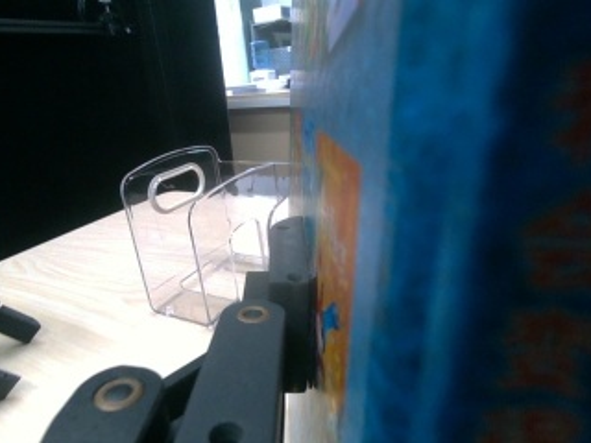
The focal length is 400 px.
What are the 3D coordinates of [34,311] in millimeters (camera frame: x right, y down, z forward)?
(-294, 101, 439)

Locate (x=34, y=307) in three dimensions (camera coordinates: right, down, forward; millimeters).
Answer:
(-300, 99, 447)

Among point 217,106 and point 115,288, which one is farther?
point 217,106

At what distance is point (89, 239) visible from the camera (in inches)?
24.85

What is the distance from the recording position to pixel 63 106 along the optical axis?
3.909 ft

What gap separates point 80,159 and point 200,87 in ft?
1.96

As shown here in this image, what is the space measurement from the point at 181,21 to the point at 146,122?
1.362ft

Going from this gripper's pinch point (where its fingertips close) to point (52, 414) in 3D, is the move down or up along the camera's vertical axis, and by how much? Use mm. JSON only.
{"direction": "down", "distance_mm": 141}

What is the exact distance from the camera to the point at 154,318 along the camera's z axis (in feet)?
1.33

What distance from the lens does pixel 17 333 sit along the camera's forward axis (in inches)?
14.62

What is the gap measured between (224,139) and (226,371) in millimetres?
1744

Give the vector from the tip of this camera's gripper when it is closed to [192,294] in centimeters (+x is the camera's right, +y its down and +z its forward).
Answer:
(-10.7, 6.6, 28.3)

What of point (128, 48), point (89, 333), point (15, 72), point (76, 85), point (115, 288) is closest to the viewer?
point (89, 333)

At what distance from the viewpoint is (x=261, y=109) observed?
191.6cm

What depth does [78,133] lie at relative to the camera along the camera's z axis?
1.25m

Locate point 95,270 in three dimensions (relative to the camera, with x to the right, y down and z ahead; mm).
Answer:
(-266, 65, 521)

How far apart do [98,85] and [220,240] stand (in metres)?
1.22

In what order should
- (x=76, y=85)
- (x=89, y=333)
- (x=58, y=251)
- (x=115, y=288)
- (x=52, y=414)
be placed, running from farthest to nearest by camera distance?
(x=76, y=85) → (x=58, y=251) → (x=115, y=288) → (x=89, y=333) → (x=52, y=414)

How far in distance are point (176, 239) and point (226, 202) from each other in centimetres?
6.4

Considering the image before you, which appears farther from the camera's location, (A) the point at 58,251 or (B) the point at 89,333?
(A) the point at 58,251

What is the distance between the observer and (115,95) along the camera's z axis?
1.41 m

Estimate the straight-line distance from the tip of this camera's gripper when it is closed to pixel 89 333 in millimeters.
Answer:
363

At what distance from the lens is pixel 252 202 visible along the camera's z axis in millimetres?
415

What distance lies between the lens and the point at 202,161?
17.61 inches

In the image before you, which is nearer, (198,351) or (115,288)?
(198,351)

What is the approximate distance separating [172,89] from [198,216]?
4.581ft
